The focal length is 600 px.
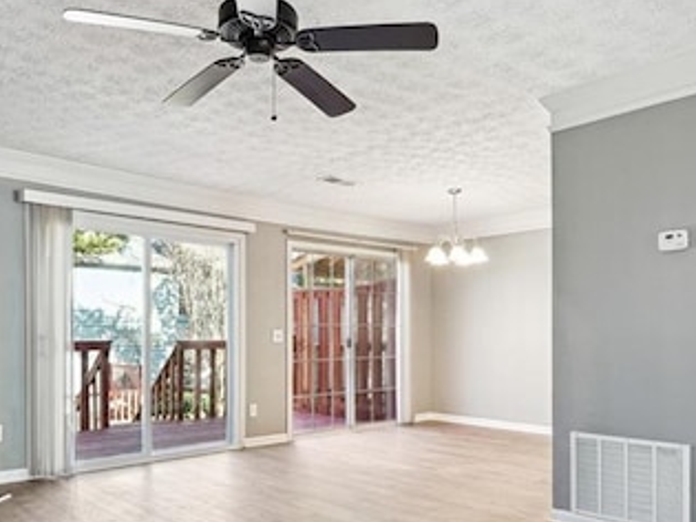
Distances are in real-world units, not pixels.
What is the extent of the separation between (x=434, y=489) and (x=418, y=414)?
3.73 metres

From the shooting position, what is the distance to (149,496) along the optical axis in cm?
422

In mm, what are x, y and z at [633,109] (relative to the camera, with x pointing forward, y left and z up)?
(3548, -1622, 833)

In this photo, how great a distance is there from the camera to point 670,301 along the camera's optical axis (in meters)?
3.28

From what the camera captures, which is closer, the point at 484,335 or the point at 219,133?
the point at 219,133

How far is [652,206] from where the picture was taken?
11.2ft

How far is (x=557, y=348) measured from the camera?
3744 mm

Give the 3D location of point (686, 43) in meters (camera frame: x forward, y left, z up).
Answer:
(3.17, -1.69, 1.06)

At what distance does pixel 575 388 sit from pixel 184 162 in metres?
3.56

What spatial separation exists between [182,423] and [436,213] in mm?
3842

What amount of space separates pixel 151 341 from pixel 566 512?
3877mm

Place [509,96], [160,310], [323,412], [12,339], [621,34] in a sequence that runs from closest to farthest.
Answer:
[621,34], [509,96], [12,339], [160,310], [323,412]

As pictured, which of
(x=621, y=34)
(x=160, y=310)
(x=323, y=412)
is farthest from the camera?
(x=323, y=412)

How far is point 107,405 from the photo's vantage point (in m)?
5.58

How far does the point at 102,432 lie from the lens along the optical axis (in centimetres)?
566

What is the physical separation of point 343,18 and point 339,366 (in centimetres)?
525

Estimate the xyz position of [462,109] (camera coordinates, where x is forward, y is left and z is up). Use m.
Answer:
(4.07, -0.75, 0.95)

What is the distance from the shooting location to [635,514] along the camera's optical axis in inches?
127

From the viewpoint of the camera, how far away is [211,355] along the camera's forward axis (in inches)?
242

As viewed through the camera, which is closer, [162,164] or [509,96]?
[509,96]

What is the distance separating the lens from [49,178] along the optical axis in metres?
5.15

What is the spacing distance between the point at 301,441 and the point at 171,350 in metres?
1.83
